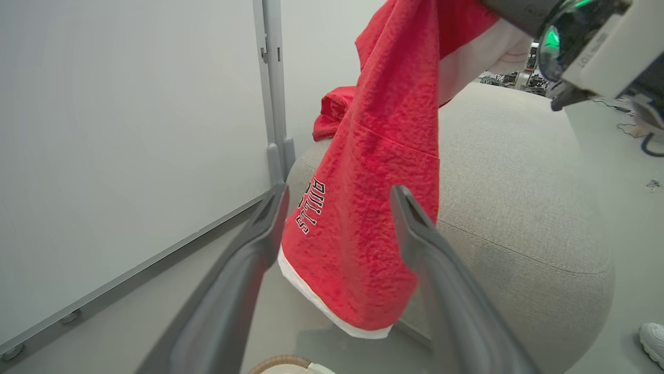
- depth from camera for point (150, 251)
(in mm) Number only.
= 595
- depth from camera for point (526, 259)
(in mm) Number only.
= 330
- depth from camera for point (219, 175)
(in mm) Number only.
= 682
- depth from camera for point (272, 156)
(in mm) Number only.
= 804
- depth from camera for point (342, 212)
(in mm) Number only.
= 236
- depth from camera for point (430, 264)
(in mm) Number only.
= 75
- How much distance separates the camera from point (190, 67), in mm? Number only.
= 534
